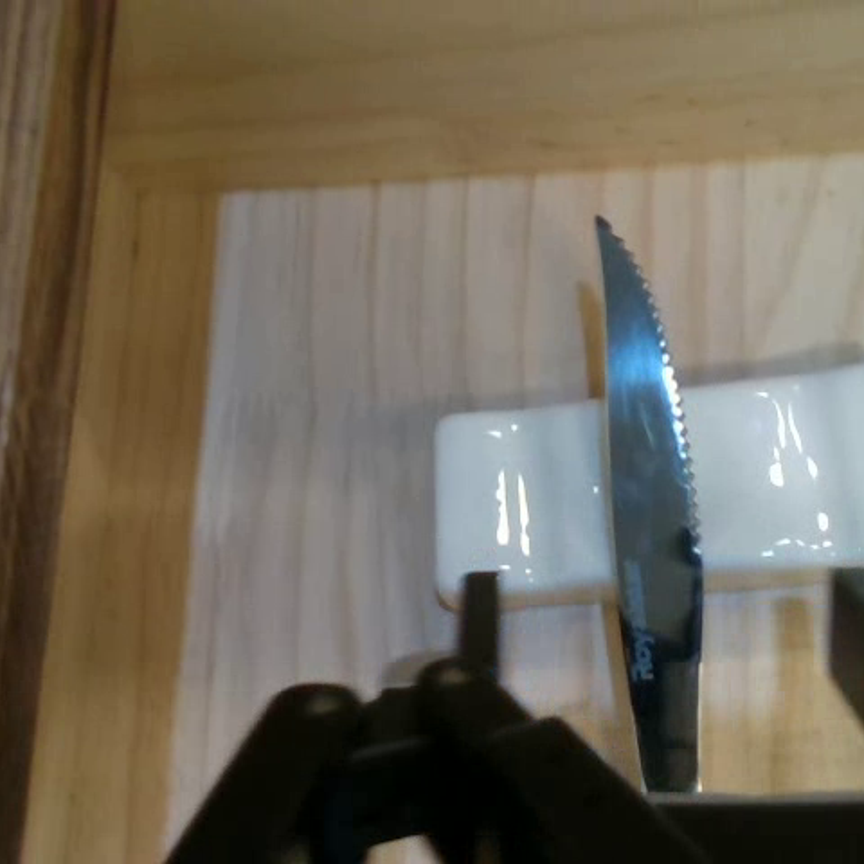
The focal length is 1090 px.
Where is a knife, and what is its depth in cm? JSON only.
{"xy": [650, 468], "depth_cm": 23.7}
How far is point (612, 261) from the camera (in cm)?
24.8
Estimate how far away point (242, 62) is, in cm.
23.6
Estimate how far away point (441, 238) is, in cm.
28.9
